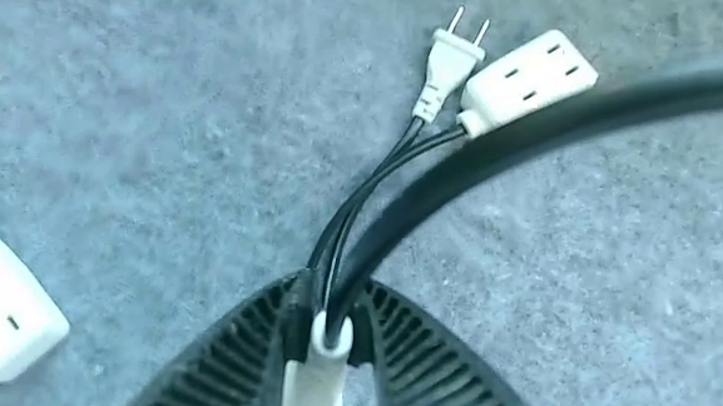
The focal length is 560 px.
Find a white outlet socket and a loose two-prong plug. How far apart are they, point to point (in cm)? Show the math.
White outlet socket: pixel (528, 79), depth ≈ 22.9 cm
Loose two-prong plug: pixel (454, 58), depth ≈ 24.2 cm
Gap across the image ≈ 3.0 cm
Depth gap = 24.2 - 22.9 = 1.3 cm
Straight-line distance = √(gap across the image² + depth gap²) = √(3.0² + 1.3²) = 3.3 cm
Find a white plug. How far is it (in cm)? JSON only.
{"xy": [315, 375], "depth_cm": 12.0}
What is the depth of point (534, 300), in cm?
22.3
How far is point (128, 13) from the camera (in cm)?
25.3
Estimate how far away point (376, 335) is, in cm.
10.8
